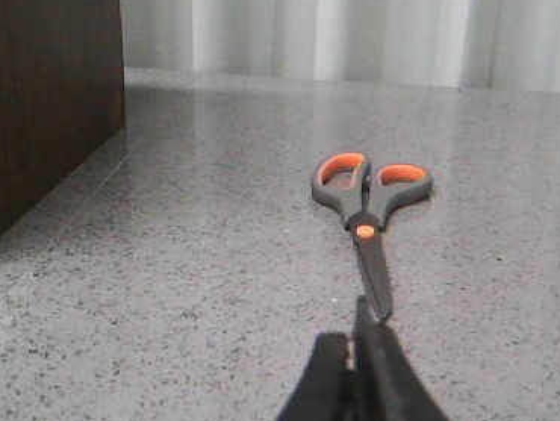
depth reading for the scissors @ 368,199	45.4 centimeters
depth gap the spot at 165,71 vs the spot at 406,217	33.9 centimeters
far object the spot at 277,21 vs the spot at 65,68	the spot at 277,21
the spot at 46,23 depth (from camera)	43.3 centimeters
